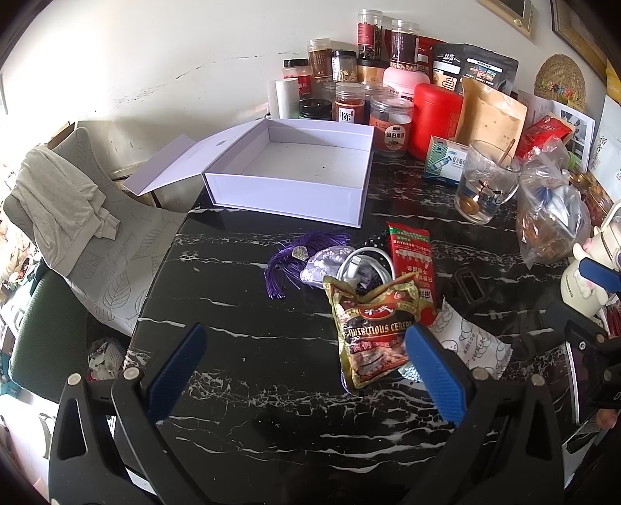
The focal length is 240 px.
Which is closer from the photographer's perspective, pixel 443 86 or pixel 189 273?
pixel 189 273

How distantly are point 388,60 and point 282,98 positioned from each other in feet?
0.94

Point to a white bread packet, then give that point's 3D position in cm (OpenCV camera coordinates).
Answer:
(473, 341), at (14.7, 8.0, 16.0)

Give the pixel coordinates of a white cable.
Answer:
(365, 264)

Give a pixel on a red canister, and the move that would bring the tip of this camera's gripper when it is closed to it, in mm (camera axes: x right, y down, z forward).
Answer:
(434, 115), offset (234, -280, 209)

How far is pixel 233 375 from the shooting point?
0.20 metres

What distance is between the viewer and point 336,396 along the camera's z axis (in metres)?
0.18

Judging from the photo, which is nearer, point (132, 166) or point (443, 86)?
point (443, 86)

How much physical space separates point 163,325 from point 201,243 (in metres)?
0.12

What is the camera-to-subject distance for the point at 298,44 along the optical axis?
0.44 metres

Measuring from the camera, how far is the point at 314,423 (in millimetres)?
164

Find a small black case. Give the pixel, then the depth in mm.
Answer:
[472,285], 193 mm

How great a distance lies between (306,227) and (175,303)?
0.631 feet

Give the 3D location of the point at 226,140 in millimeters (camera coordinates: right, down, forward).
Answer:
(-151, -207, 398)

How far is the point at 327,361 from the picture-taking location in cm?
20.2

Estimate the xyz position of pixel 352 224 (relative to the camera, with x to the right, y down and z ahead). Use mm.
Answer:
(60, -34, 307)

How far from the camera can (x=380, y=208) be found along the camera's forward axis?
33.2 centimetres

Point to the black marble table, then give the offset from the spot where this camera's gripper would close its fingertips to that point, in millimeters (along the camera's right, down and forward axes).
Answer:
[240,389], offset (-60, 92, 56)

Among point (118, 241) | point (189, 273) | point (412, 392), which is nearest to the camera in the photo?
point (412, 392)

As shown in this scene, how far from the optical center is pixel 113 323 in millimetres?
535

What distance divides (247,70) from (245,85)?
4.7 cm

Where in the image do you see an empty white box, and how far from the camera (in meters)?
[311,167], 0.404 meters

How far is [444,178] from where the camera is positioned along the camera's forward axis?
370 mm
